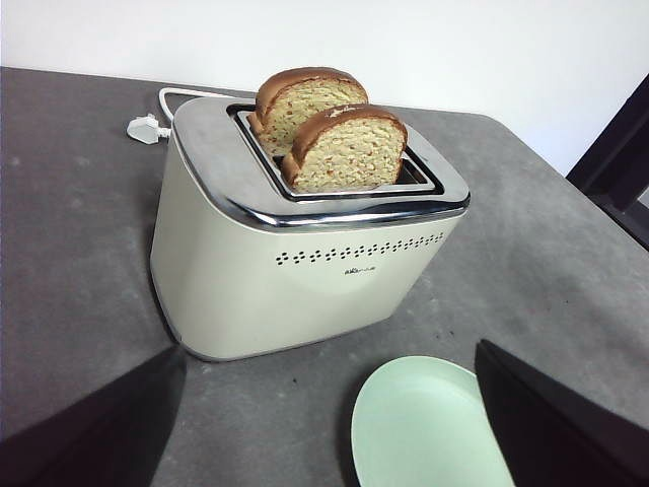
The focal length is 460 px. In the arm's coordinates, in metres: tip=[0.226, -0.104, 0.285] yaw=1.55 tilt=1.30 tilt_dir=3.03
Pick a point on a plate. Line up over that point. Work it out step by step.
Plate: pixel (420, 423)
Spot straight below the gripper: below the image
Gap right in the image ~ 0.170 m
Gap up in the image ~ 0.166 m
Image right, in the arm's axes = (cos(yaw), sin(yaw)) = (cos(1.55), sin(1.55)) = (0.021, 1.000)
Image up, in the arm's axes = (-sin(yaw), cos(yaw)) = (-1.000, 0.021)
Move = gap right * image right + gap up * image up = 0.170 * (0.021, 1.000) + 0.166 * (-1.000, 0.021) = (-0.162, 0.173) m
Target = tip + move = (0.226, -0.104) + (-0.162, 0.173) = (0.064, 0.069) m
Length of the move = sqrt((-0.162)**2 + 0.173**2) = 0.237 m
Lined up before moving (within 0.02 m)? 0.237 >= 0.02, so no
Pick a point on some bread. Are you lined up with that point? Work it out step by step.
Bread: pixel (296, 93)
Spot straight below the gripper: below the image
Gap right in the image ~ -0.020 m
Gap up in the image ~ 0.274 m
Image right, in the arm's axes = (cos(yaw), sin(yaw)) = (cos(1.55), sin(1.55)) = (0.021, 1.000)
Image up, in the arm's axes = (-sin(yaw), cos(yaw)) = (-1.000, 0.021)
Move = gap right * image right + gap up * image up = -0.020 * (0.021, 1.000) + 0.274 * (-1.000, 0.021) = (-0.274, -0.014) m
Target = tip + move = (0.226, -0.104) + (-0.274, -0.014) = (-0.048, -0.118) m
Length of the move = sqrt((-0.274)**2 + (-0.014)**2) = 0.274 m
Lined up (within 0.02 m)? 0.274 >= 0.02, so no
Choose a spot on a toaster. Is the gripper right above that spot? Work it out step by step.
Toaster: pixel (265, 268)
Spot straight below the gripper: below the image
Gap right in the image ~ -0.012 m
Gap up in the image ~ 0.164 m
Image right, in the arm's axes = (cos(yaw), sin(yaw)) = (cos(1.55), sin(1.55)) = (0.021, 1.000)
Image up, in the arm's axes = (-sin(yaw), cos(yaw)) = (-1.000, 0.021)
Move = gap right * image right + gap up * image up = -0.012 * (0.021, 1.000) + 0.164 * (-1.000, 0.021) = (-0.164, -0.009) m
Target = tip + move = (0.226, -0.104) + (-0.164, -0.009) = (0.062, -0.113) m
Length of the move = sqrt((-0.164)**2 + (-0.009)**2) = 0.164 m
Lined up (within 0.02 m)? 0.164 >= 0.02, so no
